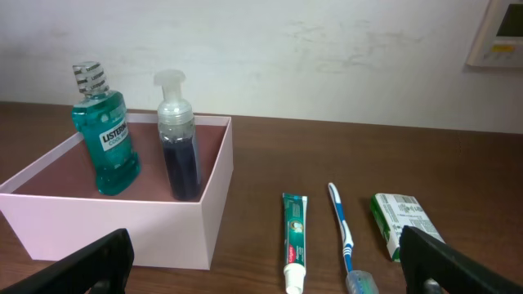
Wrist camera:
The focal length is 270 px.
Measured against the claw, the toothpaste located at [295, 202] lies right.
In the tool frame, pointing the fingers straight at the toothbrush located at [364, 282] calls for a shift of 10.1cm to the right and 15.4cm down.
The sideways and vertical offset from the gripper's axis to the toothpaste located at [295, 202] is 4.7cm to the right and 14.4cm down.
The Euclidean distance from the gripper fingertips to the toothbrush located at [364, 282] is 21.2cm.
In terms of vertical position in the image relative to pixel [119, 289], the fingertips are further up.
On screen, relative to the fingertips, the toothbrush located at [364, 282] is lower.
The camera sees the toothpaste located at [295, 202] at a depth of 35.3cm.
